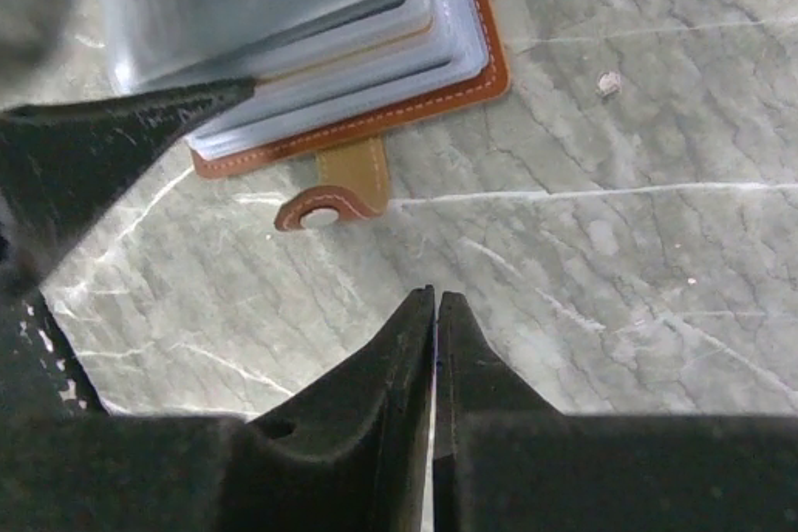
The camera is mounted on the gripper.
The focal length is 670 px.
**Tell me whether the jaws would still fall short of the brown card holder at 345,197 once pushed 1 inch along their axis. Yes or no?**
yes

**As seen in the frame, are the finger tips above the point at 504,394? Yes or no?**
yes

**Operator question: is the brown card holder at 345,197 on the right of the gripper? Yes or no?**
no

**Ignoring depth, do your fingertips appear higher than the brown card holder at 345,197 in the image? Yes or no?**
no

